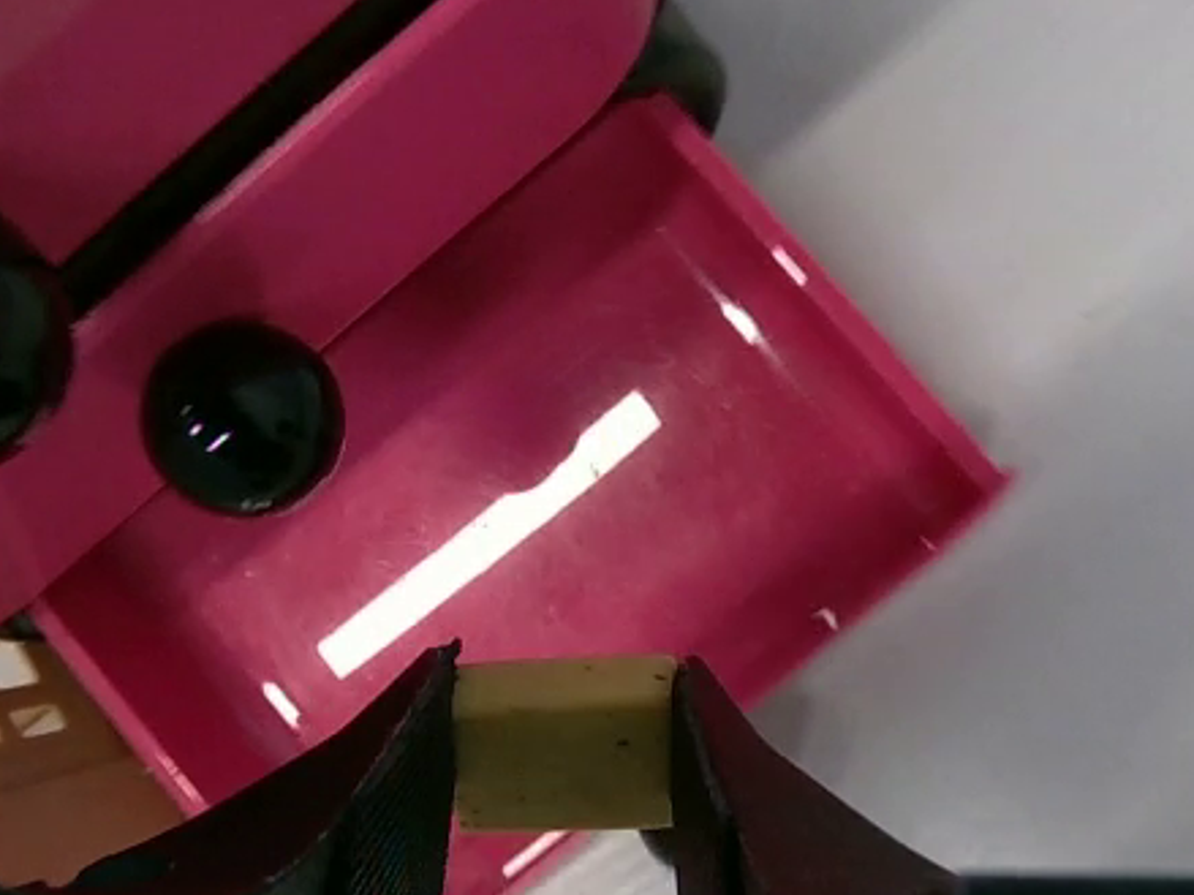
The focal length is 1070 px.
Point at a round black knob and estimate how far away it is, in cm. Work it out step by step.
Position in the image: (240, 414)
Edges: (173, 350), (311, 488)
Apparent span = √((311 - 173)² + (488 - 350)²) = 195 px
Physical span ≈ 2.8 cm
Depth = focal length × physical span / apparent span = 1070 × 2.8 / 195 = 15.4 cm
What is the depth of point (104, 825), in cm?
24.6
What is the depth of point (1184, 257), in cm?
22.0
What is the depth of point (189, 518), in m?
0.26
